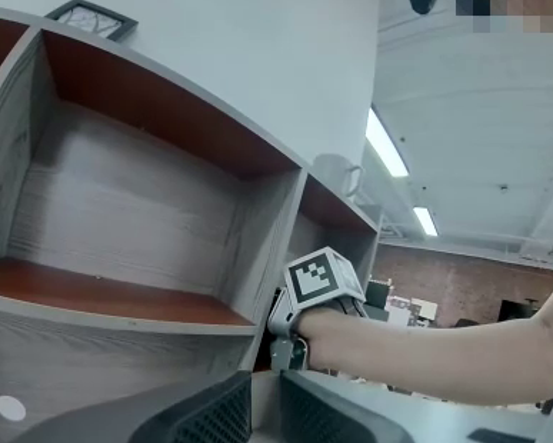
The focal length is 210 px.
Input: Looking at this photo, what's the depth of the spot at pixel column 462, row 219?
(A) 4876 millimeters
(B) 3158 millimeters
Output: B
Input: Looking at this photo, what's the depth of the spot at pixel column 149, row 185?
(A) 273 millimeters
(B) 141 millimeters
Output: A
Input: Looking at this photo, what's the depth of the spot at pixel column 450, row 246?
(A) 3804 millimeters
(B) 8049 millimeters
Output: A
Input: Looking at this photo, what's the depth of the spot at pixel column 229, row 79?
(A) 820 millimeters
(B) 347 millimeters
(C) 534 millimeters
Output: B
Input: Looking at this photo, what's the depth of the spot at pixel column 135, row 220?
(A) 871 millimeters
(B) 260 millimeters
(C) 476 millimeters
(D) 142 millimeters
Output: B
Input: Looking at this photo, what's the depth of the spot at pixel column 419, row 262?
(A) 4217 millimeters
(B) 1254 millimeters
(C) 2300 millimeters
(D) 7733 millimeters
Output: A
